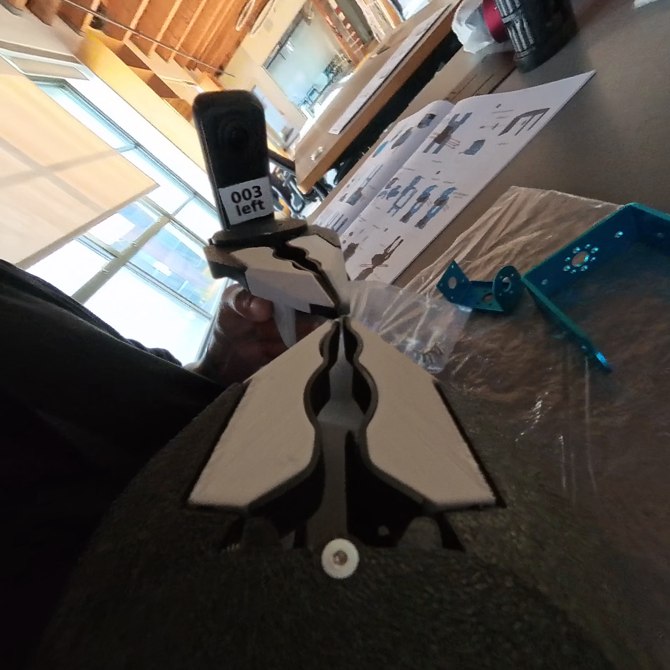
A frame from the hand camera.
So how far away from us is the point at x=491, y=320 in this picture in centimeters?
20.1 centimeters.
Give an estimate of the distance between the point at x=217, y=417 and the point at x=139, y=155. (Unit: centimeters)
508.1 centimeters.
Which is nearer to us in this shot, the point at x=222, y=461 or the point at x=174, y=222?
The point at x=222, y=461.
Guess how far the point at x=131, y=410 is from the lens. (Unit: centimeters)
25.4 centimeters.
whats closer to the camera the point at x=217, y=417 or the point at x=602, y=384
The point at x=217, y=417.
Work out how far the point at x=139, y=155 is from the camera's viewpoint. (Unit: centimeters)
405.3 centimeters.
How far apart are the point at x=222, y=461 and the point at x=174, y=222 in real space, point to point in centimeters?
420.8 centimeters.
